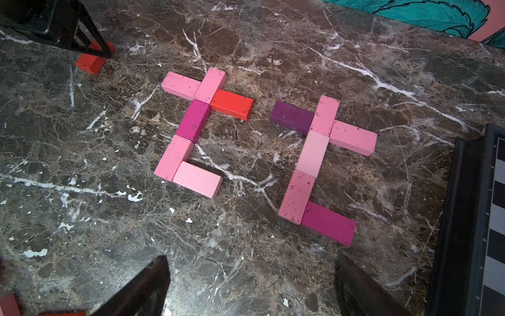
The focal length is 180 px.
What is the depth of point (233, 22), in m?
0.343
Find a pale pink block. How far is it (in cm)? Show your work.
Position in the image: (351, 137)
Endpoints: (349, 149), (357, 127)
Apparent size = √((357 − 349)² + (149 − 127)²) = 23 px
Actual size ≈ 3.2 cm
Depth = focal length × actual size ÷ apparent size = 180 × 3.2 ÷ 23 = 25.0 cm
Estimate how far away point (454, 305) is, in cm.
17.8
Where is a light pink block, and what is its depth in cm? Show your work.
Position in the image: (213, 82)
Endpoints: (202, 101), (220, 70)
Apparent size = √((220 − 202)² + (101 − 70)²) = 36 px
Actual size ≈ 5.9 cm
Depth = focal length × actual size ÷ apparent size = 180 × 5.9 ÷ 36 = 29.5 cm
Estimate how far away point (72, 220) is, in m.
0.243
